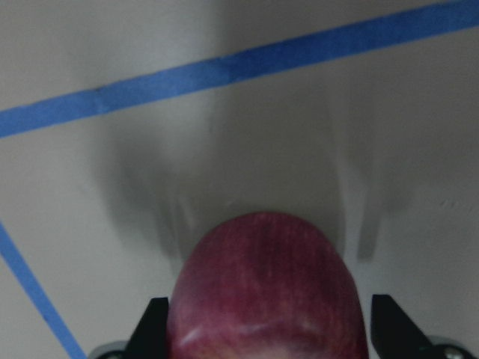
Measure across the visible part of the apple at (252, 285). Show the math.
Physical size ≈ 7.0 cm
Edges: (175, 285), (355, 285)
Apparent size = 355 − 175 = 180 px
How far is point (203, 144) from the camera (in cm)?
13.3
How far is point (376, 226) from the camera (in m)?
0.15
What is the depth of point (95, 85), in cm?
12.4
